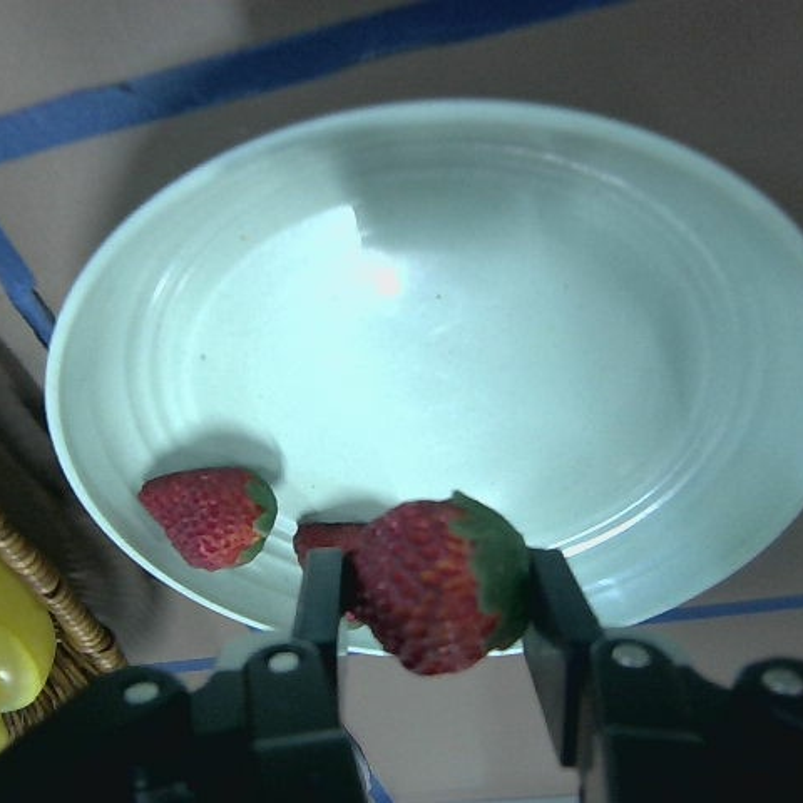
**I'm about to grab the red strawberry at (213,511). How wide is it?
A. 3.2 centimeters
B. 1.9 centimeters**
A

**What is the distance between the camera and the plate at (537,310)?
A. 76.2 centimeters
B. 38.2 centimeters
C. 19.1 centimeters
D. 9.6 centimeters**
C

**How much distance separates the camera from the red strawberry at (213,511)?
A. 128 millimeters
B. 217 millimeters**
B

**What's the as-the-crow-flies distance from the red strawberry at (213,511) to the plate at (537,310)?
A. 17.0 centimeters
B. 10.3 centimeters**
B

